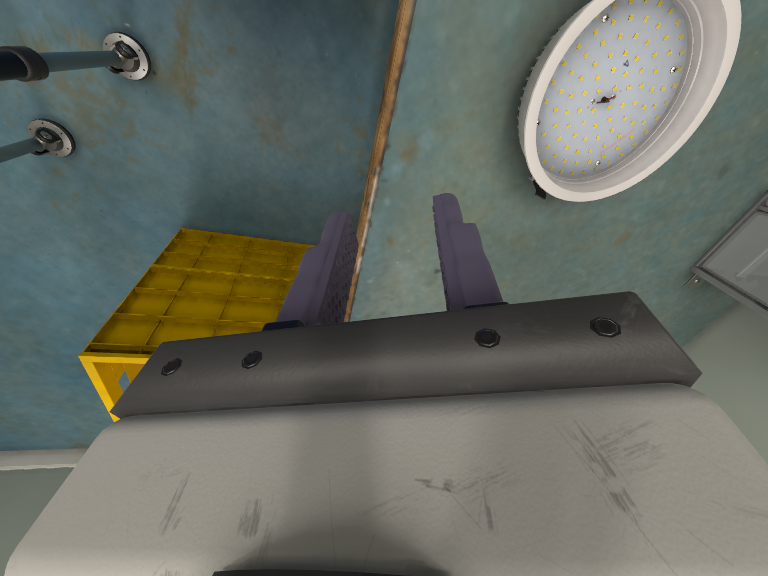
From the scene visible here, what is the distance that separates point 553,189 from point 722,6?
0.507 ft

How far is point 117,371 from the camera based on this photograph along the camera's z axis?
74.6cm

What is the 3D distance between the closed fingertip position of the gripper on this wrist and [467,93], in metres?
0.20

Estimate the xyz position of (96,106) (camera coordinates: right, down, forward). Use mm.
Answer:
(-784, -495, 833)

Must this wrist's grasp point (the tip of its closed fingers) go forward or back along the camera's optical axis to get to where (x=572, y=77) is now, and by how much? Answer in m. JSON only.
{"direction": "forward", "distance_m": 0.110}

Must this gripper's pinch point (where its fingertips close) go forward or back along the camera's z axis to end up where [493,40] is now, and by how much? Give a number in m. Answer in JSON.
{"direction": "forward", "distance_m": 0.102}

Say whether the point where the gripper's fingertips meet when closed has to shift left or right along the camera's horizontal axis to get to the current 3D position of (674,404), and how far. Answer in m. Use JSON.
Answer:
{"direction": "right", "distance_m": 0.037}

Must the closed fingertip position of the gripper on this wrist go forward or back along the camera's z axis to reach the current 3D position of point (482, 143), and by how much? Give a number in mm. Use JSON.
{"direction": "forward", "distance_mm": 152}

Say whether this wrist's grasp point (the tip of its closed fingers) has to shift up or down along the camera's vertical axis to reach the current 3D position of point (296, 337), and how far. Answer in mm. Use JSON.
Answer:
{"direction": "down", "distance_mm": 44}

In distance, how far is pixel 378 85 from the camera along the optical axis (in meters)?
0.89

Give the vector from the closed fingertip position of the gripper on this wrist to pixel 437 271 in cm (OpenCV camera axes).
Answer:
(6.4, 1.1, 24.4)

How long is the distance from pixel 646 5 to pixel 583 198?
14.6cm

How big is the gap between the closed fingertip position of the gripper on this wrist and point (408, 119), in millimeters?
178

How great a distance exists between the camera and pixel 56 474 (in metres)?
1.71

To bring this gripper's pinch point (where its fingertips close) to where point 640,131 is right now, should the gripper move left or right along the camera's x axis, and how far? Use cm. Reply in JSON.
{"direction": "right", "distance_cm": 24.4}

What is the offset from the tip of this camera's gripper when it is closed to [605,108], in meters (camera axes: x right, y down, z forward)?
(0.198, -0.131, 0.130)

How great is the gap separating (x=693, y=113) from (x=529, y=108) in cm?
15.8

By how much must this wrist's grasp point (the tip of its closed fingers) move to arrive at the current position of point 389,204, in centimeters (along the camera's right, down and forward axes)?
(0.1, -5.7, 17.8)

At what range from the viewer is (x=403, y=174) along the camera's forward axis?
0.31 metres

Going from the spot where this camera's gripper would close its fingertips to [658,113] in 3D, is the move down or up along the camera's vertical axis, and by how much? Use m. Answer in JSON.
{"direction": "up", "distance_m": 0.132}
